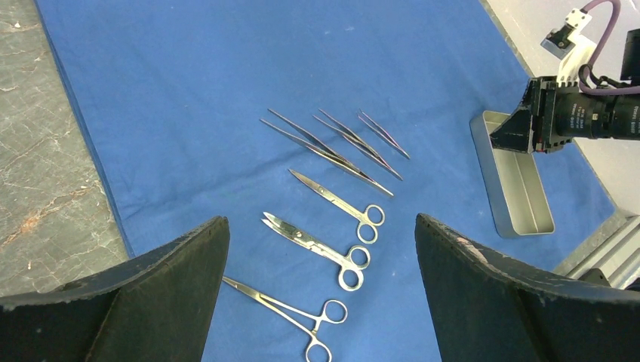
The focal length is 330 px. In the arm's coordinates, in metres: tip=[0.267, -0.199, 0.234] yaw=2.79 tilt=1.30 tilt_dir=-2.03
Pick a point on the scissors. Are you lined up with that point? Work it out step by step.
Scissors: pixel (263, 298)
Where the gripper would land if it went straight down: (253, 277)
Error right in the image ≈ 0.011 m
Error up in the image ≈ -0.021 m
Image right, in the arm's axes = (cos(yaw), sin(yaw)) = (cos(2.79), sin(2.79)) = (-0.939, 0.344)
Image up, in the arm's axes = (-sin(yaw), cos(yaw)) = (-0.344, -0.939)
Move = error right × image right + error up × image up = 0.011 × (-0.939, 0.344) + (-0.021) × (-0.344, -0.939) = (-0.003, 0.024) m
Target = tip + move = (0.267, -0.199) + (-0.003, 0.024) = (0.264, -0.175) m
Distance to move = √((-0.003)² + 0.024²) = 0.024 m
Lined up (within 0.02 m)? 0.024 ≥ 0.02, so no
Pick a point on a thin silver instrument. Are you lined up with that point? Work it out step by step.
Thin silver instrument: pixel (361, 216)
Where the gripper would land if it went straight down: (253, 277)
Error right in the image ≈ 0.126 m
Error up in the image ≈ 0.076 m
Image right, in the arm's axes = (cos(yaw), sin(yaw)) = (cos(2.79), sin(2.79)) = (-0.939, 0.344)
Image up, in the arm's axes = (-sin(yaw), cos(yaw)) = (-0.344, -0.939)
Move = error right × image right + error up × image up = 0.126 × (-0.939, 0.344) + 0.076 × (-0.344, -0.939) = (-0.144, -0.028) m
Target = tip + move = (0.267, -0.199) + (-0.144, -0.028) = (0.123, -0.227) m
Distance to move = √((-0.144)² + (-0.028)²) = 0.147 m
Lined up (within 0.02 m)? 0.147 ≥ 0.02, so no
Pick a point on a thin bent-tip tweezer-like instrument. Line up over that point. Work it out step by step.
Thin bent-tip tweezer-like instrument: pixel (345, 132)
Where the gripper would land if it went straight down: (253, 277)
Error right in the image ≈ 0.106 m
Error up in the image ≈ 0.190 m
Image right, in the arm's axes = (cos(yaw), sin(yaw)) = (cos(2.79), sin(2.79)) = (-0.939, 0.344)
Image up, in the arm's axes = (-sin(yaw), cos(yaw)) = (-0.344, -0.939)
Move = error right × image right + error up × image up = 0.106 × (-0.939, 0.344) + 0.190 × (-0.344, -0.939) = (-0.165, -0.142) m
Target = tip + move = (0.267, -0.199) + (-0.165, -0.142) = (0.102, -0.341) m
Distance to move = √((-0.165)² + (-0.142)²) = 0.218 m
Already lined up (within 0.02 m)? 0.218 ≥ 0.02, so no
